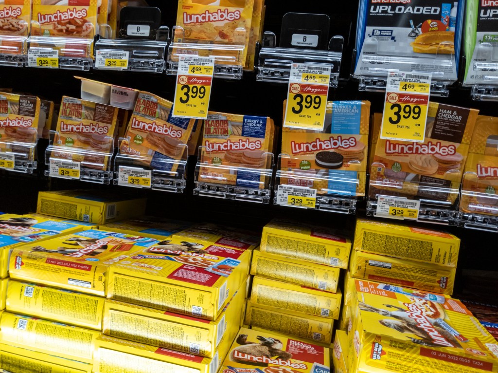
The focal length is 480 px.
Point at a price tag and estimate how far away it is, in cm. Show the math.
Location: (406, 106)
Opposite edges: (401, 140), (411, 73)
Size in pixels = sqrt((411 - 401)**2 + (140 - 73)**2) = 68 px
True size ~ 12.7 cm
Depth = focal length * true size / size in pixels = 480 * 12.7 / 68 = 89.6 cm
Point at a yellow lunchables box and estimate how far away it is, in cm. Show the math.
Location: (74, 259)
Opposite edges: (10, 270), (157, 241)
Size in pixels = sqrt((157 - 10)**2 + (270 - 241)**2) = 150 px
True size ~ 26.1 cm
Depth = focal length * true size / size in pixels = 480 * 26.1 / 150 = 83.5 cm
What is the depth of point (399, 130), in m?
0.884
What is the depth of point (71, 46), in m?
0.995
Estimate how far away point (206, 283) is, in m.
0.765
